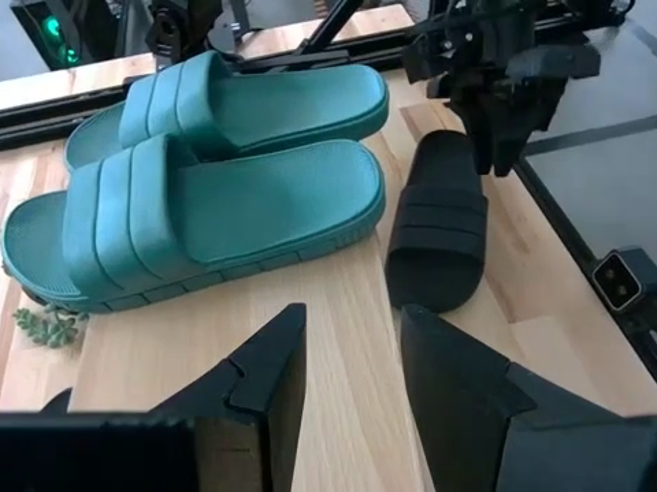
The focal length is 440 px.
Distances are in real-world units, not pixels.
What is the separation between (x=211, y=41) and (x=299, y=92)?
0.321 meters

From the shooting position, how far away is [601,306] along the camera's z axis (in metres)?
0.433

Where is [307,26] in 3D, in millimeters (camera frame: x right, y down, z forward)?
(-35, -356, 719)

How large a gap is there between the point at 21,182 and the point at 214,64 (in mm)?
410

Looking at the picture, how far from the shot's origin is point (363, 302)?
0.962 ft

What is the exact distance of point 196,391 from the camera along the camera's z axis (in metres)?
0.063

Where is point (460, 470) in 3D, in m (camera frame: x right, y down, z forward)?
(0.022, 0.037, 0.072)

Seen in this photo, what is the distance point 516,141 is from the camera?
392mm

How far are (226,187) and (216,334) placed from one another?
0.324 ft

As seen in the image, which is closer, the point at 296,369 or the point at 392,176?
the point at 296,369

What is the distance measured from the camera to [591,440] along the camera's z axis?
1.72 inches

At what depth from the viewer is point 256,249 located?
0.283 metres

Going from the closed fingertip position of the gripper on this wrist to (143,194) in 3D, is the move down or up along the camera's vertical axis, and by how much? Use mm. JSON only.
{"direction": "up", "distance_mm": 51}

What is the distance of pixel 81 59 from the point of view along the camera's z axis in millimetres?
1903

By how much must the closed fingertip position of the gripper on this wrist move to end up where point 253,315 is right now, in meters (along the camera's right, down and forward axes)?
(-0.058, 0.026, 0.182)

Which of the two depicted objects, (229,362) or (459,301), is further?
(459,301)

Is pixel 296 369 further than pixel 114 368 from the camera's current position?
No

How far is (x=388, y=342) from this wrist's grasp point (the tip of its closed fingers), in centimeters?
17.5

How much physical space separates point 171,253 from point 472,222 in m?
0.298

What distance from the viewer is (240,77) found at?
380mm

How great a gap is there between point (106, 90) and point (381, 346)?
0.622 meters

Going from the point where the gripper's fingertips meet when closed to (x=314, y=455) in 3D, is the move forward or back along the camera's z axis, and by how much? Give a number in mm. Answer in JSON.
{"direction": "forward", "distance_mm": 133}

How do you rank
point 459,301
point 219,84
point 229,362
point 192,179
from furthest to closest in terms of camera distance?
point 459,301, point 219,84, point 192,179, point 229,362

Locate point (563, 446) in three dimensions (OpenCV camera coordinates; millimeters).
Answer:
(25, 22, 48)

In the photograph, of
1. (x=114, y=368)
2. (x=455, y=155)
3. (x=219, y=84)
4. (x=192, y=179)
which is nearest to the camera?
(x=114, y=368)

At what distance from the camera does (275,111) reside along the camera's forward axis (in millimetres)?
359

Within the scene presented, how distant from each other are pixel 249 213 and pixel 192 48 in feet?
1.315
